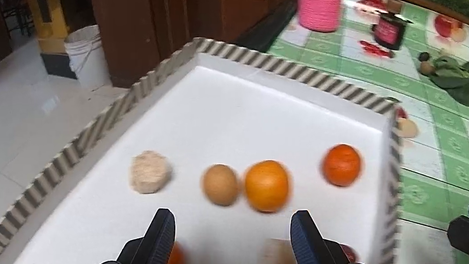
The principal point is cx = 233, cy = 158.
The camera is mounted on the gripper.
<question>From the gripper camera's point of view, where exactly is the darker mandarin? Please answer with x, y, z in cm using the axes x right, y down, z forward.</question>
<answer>(8.2, 1.0, 19.5)</answer>
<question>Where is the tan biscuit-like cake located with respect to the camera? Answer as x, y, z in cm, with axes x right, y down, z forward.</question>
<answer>(-5.6, 1.4, 18.6)</answer>
